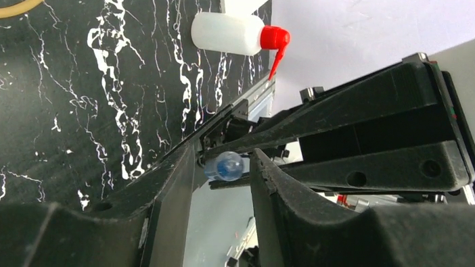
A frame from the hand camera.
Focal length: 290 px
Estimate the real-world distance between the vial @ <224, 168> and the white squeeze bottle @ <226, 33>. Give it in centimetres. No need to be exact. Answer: 30 cm
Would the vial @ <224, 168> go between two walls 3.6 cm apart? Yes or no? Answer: Yes
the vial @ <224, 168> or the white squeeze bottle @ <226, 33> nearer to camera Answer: The vial
